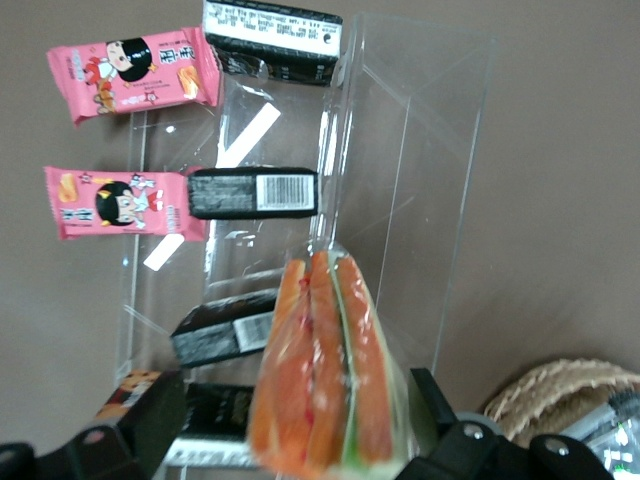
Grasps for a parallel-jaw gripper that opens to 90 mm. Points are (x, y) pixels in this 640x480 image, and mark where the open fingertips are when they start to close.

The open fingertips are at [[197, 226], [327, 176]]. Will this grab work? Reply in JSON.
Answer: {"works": true}

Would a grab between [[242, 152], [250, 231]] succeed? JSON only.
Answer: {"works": true}

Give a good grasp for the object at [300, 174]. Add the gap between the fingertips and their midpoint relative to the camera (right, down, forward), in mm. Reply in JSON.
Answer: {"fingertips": [[259, 151], [261, 232]], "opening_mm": 52, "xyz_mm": [-41, -31, 247]}

